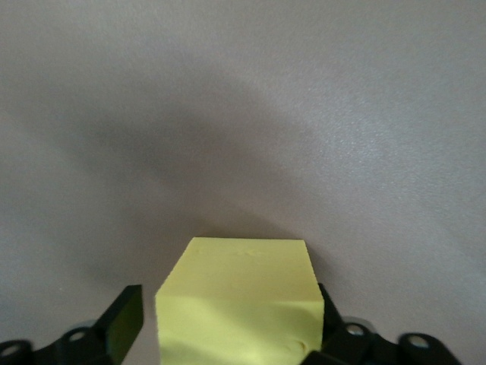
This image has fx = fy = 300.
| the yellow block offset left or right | 0.8cm to the right |
